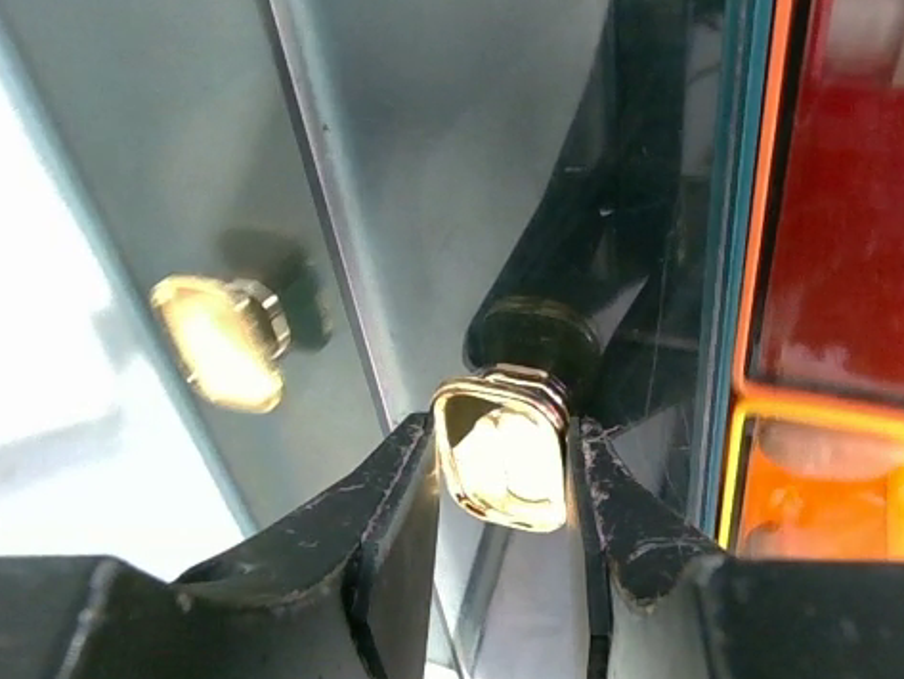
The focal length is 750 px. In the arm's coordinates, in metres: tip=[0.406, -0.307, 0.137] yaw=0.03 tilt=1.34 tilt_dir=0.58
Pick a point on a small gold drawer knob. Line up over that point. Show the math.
Small gold drawer knob: at (230, 333)
Going straight down, the gripper lands at: (35, 374)
Error right in the picture ≈ 0.011 m
Error up in the picture ≈ 0.012 m
Picture right, in the arm's axes = (cos(yaw), sin(yaw)) = (cos(0.03), sin(0.03)) = (1.000, 0.030)
Picture up, in the arm's axes = (-sin(yaw), cos(yaw)) = (-0.030, 1.000)
Move = error right * picture right + error up * picture up = 0.011 * (1.000, 0.030) + 0.012 * (-0.030, 1.000) = (0.011, 0.012) m
New position = tip + move = (0.406, -0.307) + (0.011, 0.012) = (0.417, -0.295) m
Length of the move = sqrt(0.011^2 + 0.012^2) = 0.016 m
Lined up before the move (within 0.02 m)? 0.016 < 0.02, so yes
